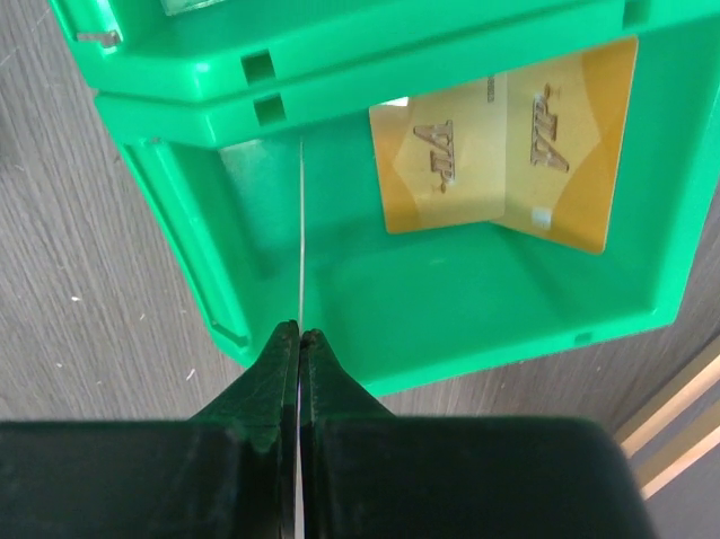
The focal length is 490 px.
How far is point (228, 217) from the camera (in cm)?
20.2
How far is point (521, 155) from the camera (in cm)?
19.8
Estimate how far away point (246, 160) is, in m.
0.204
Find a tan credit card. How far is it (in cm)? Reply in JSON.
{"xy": [500, 147], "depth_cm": 20.2}
